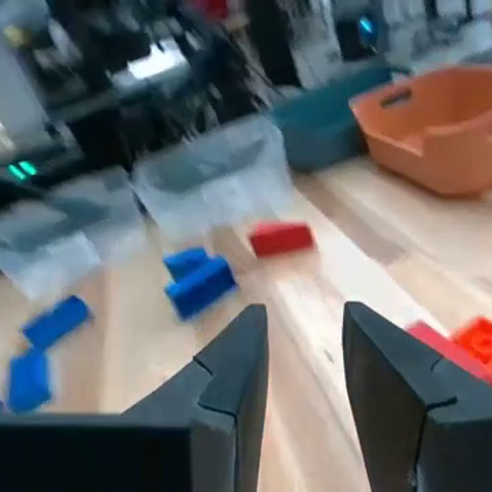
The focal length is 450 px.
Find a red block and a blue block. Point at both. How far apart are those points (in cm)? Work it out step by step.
Red block: at (279, 238), depth: about 45.6 cm
Blue block: at (193, 293), depth: about 41.6 cm
Difference across the image: about 9.7 cm
Depth difference = 45.6 - 41.6 = 4.0 cm
Straight-line distance = sqrt(difference across the image^2 + depth difference^2) = sqrt(9.7^2 + 4.0^2) = 10.5 cm
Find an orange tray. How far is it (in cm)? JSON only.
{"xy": [439, 141], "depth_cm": 40.6}
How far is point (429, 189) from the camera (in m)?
0.467
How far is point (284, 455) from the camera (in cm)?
26.9
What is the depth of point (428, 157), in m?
0.428
